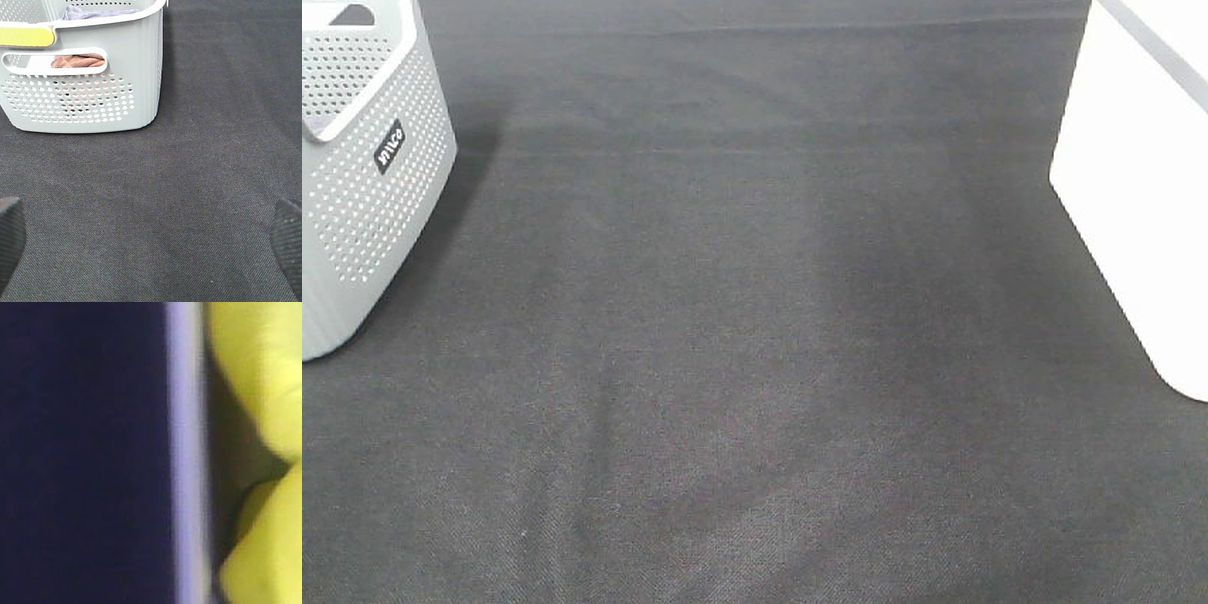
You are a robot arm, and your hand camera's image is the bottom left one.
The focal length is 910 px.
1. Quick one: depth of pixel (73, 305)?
42.7 cm
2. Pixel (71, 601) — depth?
41.0 cm
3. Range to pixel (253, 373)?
39.3 cm
